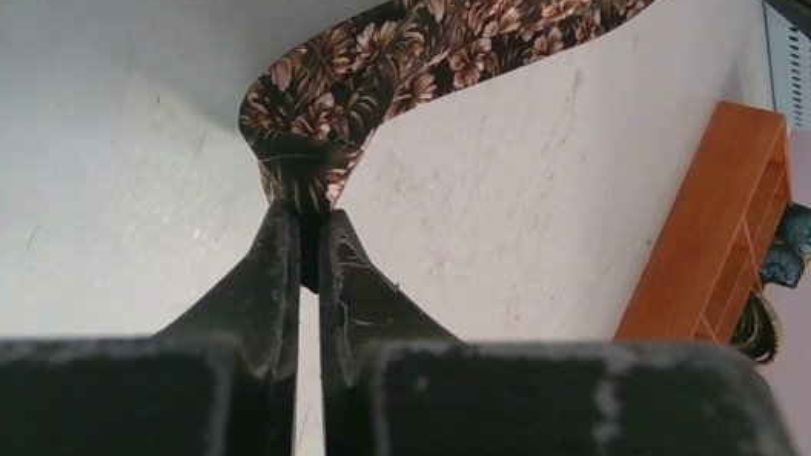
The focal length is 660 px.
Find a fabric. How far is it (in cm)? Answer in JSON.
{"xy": [801, 224], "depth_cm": 62.1}
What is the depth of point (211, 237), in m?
0.197
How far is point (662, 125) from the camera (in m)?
0.462
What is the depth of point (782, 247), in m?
0.627
